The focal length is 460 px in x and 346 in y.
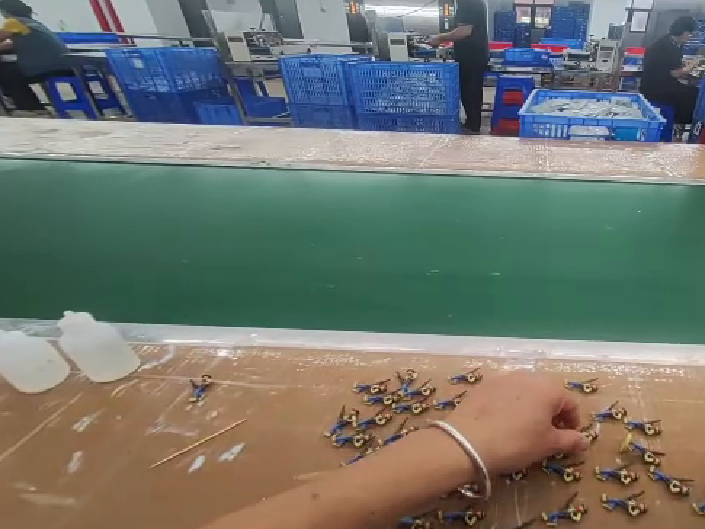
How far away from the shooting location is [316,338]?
52.7 centimetres

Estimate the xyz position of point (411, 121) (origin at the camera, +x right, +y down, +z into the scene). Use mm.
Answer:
(392, -1384, 3305)

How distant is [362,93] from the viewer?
3.253 m

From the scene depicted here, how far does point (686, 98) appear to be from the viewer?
314.6 cm

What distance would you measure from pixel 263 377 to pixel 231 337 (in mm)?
90

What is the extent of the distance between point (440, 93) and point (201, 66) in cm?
239.7

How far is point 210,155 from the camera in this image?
1258 millimetres

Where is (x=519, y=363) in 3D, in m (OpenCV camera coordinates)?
(0.156, 0.129, 0.431)

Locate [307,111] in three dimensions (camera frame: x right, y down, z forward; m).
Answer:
(-0.380, -1.722, 4.094)

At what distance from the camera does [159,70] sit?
14.702ft

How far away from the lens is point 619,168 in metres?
0.944

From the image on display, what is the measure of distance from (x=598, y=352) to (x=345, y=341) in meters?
0.257

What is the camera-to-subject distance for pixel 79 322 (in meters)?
0.501

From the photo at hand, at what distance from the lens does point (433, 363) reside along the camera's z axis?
45.3 centimetres

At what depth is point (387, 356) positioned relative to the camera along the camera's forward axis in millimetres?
478
